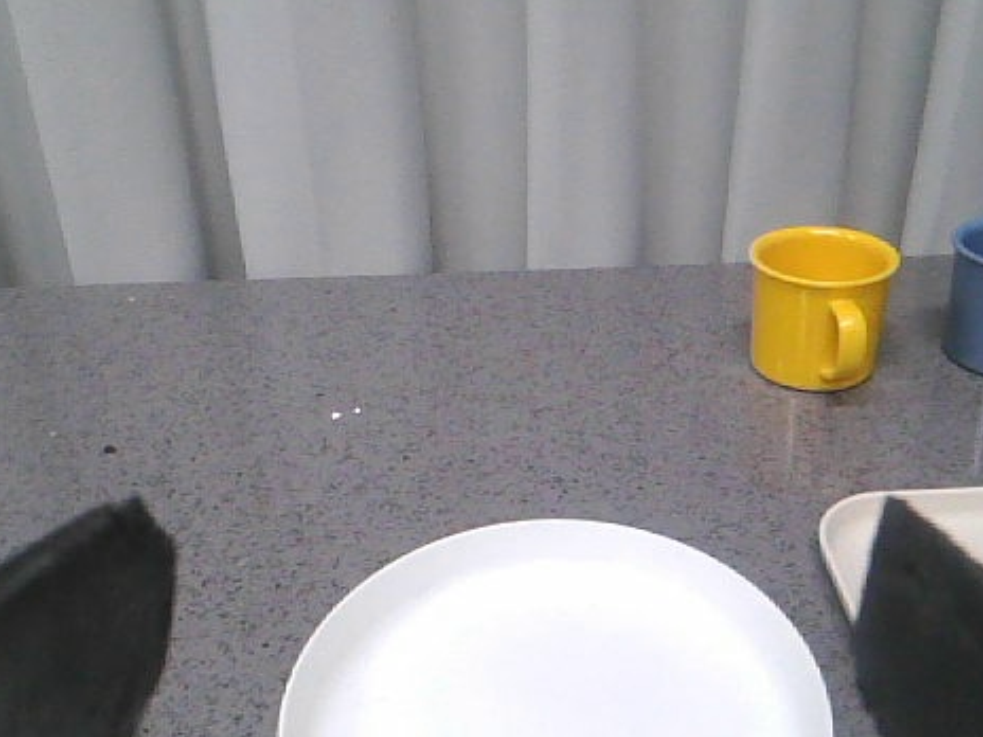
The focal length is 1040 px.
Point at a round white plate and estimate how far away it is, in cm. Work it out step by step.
Position in the image: (547, 712)
Edge pixels: (280, 714), (829, 714)
Span in pixels = 829 - 280 = 549 px
True span ~ 18.6 cm
Depth = focal length * true span / span in pixels = 1040 * 18.6 / 549 = 35.2 cm
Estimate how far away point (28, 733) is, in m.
0.080
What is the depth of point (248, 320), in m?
0.672
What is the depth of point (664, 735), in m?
0.369
